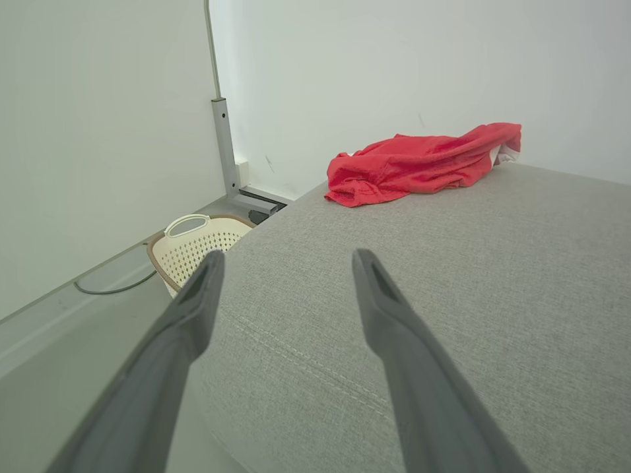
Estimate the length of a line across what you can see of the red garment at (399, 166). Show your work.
True span ≈ 25.6 cm
Edge pixels: (329, 179), (519, 145)
Span in pixels = √((519 - 329)² + (179 - 145)²) = 193 px
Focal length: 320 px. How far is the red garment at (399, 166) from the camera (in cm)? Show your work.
Distance = focal length × true span / span in pixels = 320 × 25.6 / 193 = 42.4 cm
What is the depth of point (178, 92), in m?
0.801
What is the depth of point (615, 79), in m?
0.485
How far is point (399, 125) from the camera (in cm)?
72.0
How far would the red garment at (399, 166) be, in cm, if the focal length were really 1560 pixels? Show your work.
Distance = focal length × true span / span in pixels = 1560 × 25.6 / 193 = 206.9 cm
